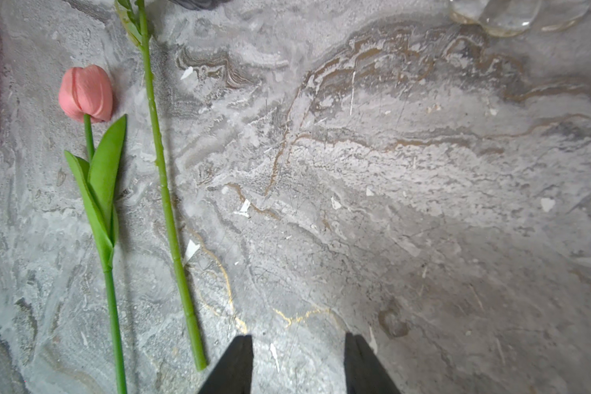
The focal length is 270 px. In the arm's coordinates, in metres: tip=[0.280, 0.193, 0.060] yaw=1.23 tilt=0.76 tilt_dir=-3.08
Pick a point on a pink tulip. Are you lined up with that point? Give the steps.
Pink tulip: pixel (84, 95)
Where the gripper would land if lowered vertically: (335, 320)
Error right in the image ~ -0.196 m
Error up in the image ~ 0.149 m
Image right, in the arm's axes = (cos(yaw), sin(yaw)) = (cos(1.23), sin(1.23)) = (0.334, 0.942)
Image up, in the arm's axes = (-sin(yaw), cos(yaw)) = (-0.942, 0.334)
Move = error right * image right + error up * image up = -0.196 * (0.334, 0.942) + 0.149 * (-0.942, 0.334) = (-0.206, -0.135) m
New position = tip + move = (0.280, 0.193) + (-0.206, -0.135) = (0.074, 0.058) m
Distance to move = sqrt((-0.206)**2 + (-0.135)**2) = 0.246 m
Lined up (within 0.02 m)? 0.246 >= 0.02, so no
